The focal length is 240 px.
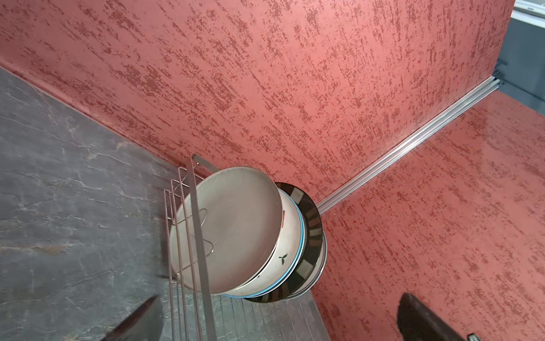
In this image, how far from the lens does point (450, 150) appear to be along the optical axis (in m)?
0.836

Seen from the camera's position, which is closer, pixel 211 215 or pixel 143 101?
pixel 211 215

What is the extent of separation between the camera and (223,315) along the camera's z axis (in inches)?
17.14

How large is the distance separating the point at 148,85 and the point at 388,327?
0.901 meters

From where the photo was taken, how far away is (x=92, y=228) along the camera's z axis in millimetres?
333

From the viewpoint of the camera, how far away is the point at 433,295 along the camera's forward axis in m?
0.700

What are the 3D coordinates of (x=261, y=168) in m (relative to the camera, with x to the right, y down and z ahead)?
(-0.031, -0.005, 0.730)

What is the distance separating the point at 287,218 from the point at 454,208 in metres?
0.651

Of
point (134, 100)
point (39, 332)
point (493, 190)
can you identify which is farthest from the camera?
point (493, 190)

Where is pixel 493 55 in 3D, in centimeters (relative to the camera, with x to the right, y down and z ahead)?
(71.3, -34.7, 74.1)

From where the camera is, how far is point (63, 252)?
0.289m

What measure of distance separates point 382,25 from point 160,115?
0.529 m

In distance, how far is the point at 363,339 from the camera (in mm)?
753

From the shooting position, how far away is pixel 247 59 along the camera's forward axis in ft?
1.612

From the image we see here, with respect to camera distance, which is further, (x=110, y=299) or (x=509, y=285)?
(x=509, y=285)

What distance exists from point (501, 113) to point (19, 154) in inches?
48.37

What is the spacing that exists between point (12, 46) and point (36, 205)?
253 millimetres

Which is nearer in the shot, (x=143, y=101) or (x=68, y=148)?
(x=68, y=148)

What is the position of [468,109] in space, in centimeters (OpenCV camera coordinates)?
(72.9, -21.4, 85.8)

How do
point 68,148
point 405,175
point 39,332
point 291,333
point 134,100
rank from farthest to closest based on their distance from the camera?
point 405,175 > point 291,333 > point 134,100 > point 68,148 > point 39,332

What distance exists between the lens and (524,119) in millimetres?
754

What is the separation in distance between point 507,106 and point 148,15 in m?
1.092

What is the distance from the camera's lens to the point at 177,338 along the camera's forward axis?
1.115 ft
